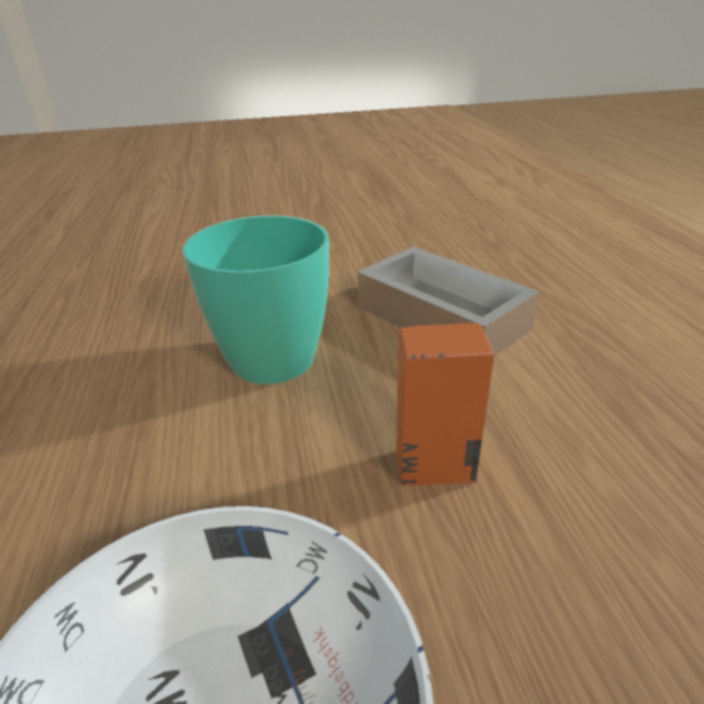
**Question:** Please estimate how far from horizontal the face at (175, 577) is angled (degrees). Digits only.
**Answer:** 46

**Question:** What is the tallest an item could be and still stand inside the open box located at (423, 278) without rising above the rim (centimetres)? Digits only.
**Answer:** 2.3

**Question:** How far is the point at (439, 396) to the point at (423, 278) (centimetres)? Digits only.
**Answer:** 21.9

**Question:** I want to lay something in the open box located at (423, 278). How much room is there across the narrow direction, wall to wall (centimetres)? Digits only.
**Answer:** 4.9

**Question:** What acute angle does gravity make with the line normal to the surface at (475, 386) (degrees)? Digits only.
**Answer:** 90

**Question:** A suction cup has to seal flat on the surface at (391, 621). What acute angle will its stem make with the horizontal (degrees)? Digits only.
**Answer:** 20

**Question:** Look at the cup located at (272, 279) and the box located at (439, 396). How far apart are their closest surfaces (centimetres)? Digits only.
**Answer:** 7.8

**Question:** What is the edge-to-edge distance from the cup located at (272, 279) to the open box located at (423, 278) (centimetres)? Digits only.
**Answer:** 5.4

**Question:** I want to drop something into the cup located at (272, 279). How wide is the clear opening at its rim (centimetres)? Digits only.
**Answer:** 8.2

